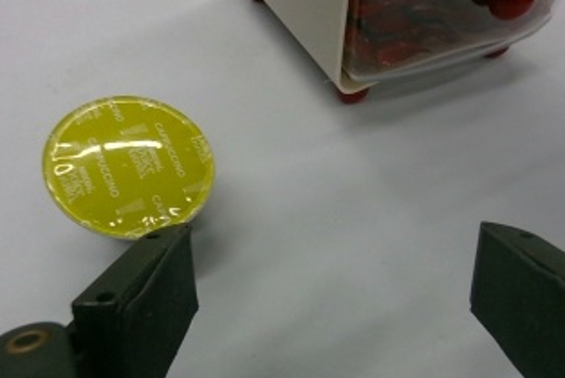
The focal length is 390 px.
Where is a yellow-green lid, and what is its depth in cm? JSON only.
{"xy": [127, 154], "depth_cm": 12.8}
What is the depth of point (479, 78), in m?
0.215
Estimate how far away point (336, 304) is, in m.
0.137
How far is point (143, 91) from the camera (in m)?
0.208
